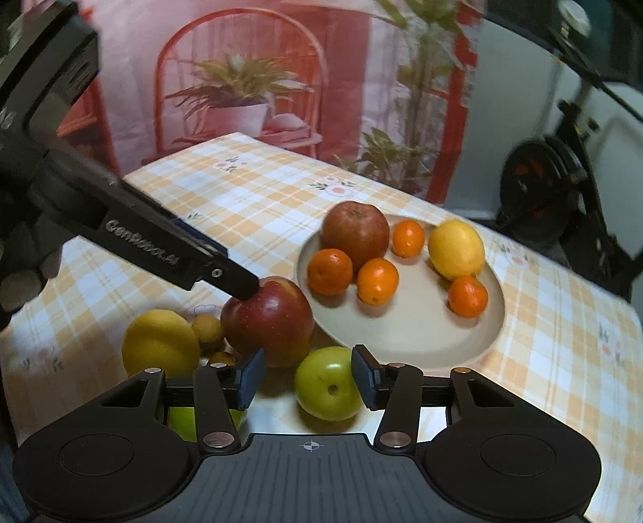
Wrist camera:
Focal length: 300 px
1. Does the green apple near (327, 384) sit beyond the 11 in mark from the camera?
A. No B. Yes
A.
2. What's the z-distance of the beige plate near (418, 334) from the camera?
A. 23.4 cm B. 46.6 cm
A.
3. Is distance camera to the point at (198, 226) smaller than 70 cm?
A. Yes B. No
A.
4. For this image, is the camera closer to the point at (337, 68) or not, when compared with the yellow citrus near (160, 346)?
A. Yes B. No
B.
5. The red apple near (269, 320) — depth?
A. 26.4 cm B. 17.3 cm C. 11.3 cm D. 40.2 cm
B.
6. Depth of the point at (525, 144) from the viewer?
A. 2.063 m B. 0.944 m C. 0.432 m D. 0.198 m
B.
